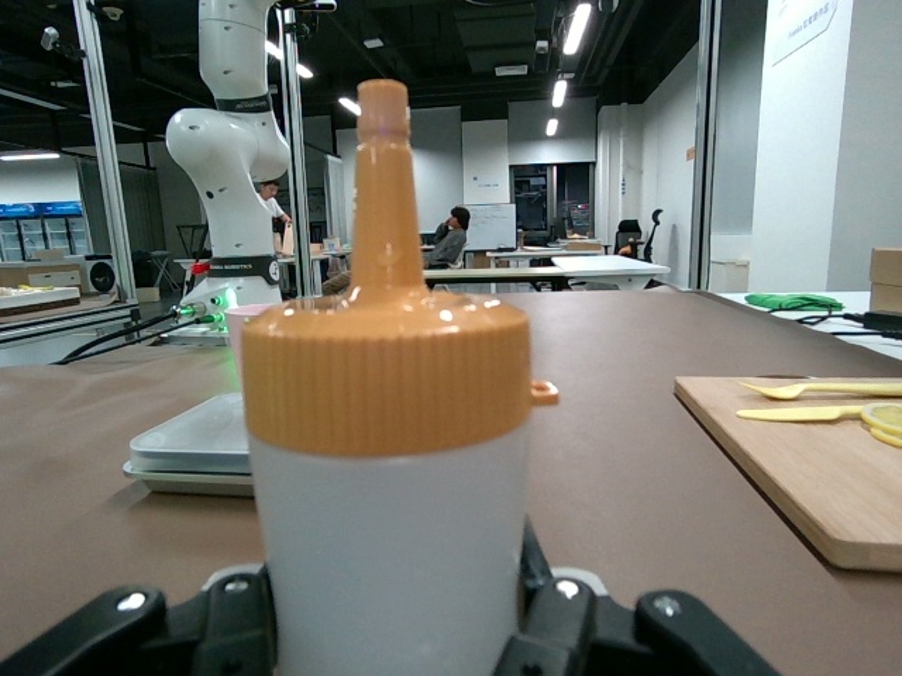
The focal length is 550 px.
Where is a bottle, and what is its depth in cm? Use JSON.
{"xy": [388, 479], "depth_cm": 8.7}
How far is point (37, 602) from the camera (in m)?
0.268
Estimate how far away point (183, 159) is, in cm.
88.2
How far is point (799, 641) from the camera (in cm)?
22.8
